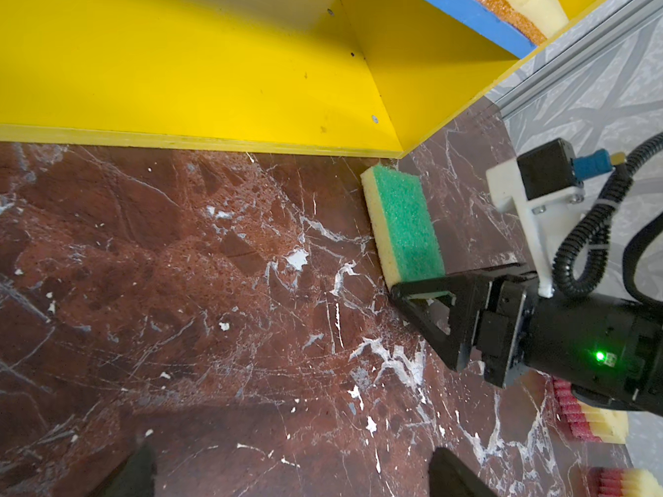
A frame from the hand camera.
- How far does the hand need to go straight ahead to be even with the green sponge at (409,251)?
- About 21.6 centimetres
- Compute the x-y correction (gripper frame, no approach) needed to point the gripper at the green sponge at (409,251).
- Right by 11.1 centimetres, then down by 2.7 centimetres
